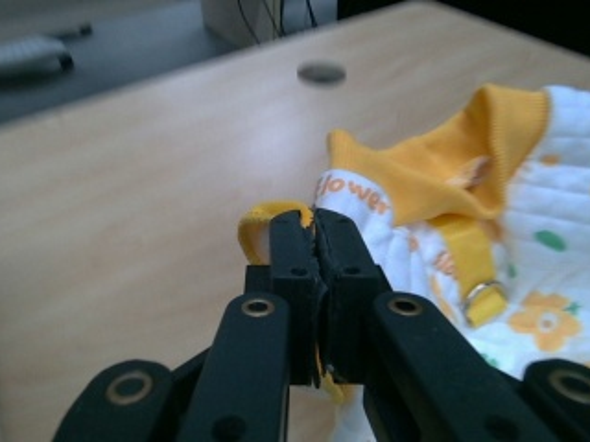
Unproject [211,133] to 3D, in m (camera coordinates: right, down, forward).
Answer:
(-0.069, -0.072, 0.324)

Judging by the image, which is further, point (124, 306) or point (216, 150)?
point (216, 150)

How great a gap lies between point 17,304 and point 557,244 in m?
0.275

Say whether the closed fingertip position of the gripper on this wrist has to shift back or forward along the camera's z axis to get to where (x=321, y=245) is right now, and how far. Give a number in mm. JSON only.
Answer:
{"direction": "back", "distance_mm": 20}

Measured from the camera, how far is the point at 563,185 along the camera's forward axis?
18.0 cm

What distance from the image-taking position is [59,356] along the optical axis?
19.2 cm

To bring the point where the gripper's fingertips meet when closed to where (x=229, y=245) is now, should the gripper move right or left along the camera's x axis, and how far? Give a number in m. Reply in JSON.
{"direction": "left", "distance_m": 0.043}

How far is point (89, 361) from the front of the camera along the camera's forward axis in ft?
0.627

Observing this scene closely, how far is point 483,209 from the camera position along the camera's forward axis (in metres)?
0.180

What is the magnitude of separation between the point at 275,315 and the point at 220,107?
0.310 m

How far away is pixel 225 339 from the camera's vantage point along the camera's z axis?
0.064 m

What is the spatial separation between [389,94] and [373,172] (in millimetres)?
255

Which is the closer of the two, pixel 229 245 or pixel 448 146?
pixel 448 146

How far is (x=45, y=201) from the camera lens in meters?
0.264

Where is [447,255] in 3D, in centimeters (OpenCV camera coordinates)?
(6.6, 1.5, 18.0)

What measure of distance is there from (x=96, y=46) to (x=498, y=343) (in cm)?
185.8

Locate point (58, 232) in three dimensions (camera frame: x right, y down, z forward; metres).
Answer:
(-0.153, 0.008, 0.245)

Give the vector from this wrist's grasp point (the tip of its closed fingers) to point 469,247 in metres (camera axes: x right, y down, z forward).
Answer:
(0.074, 0.005, 0.069)

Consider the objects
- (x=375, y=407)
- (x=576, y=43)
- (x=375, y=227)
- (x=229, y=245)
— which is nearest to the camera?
(x=375, y=407)

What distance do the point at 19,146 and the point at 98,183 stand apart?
89 millimetres

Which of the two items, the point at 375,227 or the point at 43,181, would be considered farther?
the point at 43,181

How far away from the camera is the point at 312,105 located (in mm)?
359

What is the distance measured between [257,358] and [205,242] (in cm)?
19.4

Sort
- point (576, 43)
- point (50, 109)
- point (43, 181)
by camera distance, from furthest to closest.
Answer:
point (50, 109) → point (576, 43) → point (43, 181)

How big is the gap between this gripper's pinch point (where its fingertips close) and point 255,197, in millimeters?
167

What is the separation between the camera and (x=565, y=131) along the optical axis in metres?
0.172

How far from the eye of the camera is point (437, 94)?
379 millimetres
